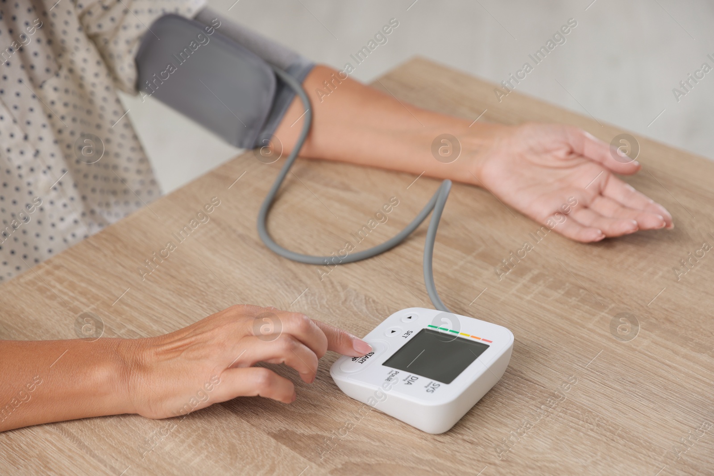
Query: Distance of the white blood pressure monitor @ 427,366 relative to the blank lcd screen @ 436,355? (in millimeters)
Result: 13 millimetres
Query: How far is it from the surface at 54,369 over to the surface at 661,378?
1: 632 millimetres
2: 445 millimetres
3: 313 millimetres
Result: 2
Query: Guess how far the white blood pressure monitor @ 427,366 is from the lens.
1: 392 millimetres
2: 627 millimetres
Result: 2
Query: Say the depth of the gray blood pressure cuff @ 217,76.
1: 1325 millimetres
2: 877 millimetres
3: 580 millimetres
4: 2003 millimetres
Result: 2
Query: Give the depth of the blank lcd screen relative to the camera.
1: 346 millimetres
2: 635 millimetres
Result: 2
